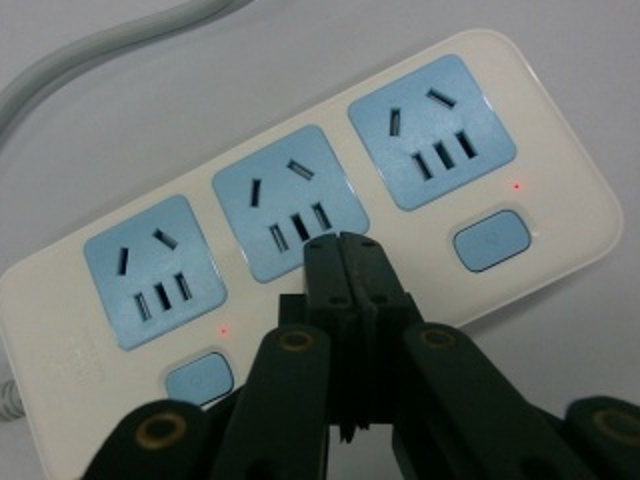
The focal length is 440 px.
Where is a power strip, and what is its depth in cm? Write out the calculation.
Pixel: (435, 163)
Endpoints: (24, 398), (567, 126)
Span in the image = √((567 − 24)² + (398 − 126)²) = 607 px
Real span ≈ 16.5 cm
Depth = focal length × real span / span in the image = 440 × 16.5 / 607 = 12.0 cm
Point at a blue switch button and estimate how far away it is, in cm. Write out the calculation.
Pixel: (493, 241)
Endpoints: (459, 257), (525, 224)
Span in the image = √((525 − 459)² + (257 − 224)²) = 74 px
Real span ≈ 1.9 cm
Depth = focal length × real span / span in the image = 440 × 1.9 / 74 = 11.3 cm
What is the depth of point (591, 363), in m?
0.129
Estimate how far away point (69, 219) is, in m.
0.161
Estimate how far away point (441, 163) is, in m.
0.114
